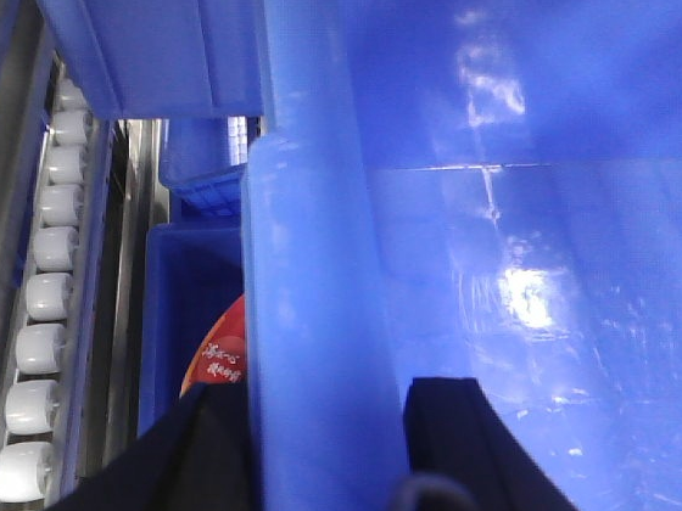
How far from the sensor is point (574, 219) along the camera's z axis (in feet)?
1.021

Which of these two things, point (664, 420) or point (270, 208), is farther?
point (664, 420)

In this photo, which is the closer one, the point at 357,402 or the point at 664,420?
the point at 357,402

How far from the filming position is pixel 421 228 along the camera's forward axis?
30.1 centimetres

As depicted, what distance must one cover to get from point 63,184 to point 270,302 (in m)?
0.432

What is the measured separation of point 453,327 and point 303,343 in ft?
0.614

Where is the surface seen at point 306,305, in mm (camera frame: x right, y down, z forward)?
(-6, 9, 112)

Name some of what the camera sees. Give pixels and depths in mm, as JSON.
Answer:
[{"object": "blue bin", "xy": [581, 284], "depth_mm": 298}]

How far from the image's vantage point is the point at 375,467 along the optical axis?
0.094 m

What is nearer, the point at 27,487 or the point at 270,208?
the point at 270,208

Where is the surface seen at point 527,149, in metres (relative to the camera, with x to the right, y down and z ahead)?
(0.095, -0.055, 0.310)

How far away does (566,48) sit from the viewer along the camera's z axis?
0.831 ft

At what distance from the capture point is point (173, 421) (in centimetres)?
9.5

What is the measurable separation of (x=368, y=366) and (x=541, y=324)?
8.03 inches

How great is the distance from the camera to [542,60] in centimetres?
25.8

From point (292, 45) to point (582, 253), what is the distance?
20.8cm

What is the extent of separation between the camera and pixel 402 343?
0.277 metres

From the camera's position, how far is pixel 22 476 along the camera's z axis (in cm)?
34.5
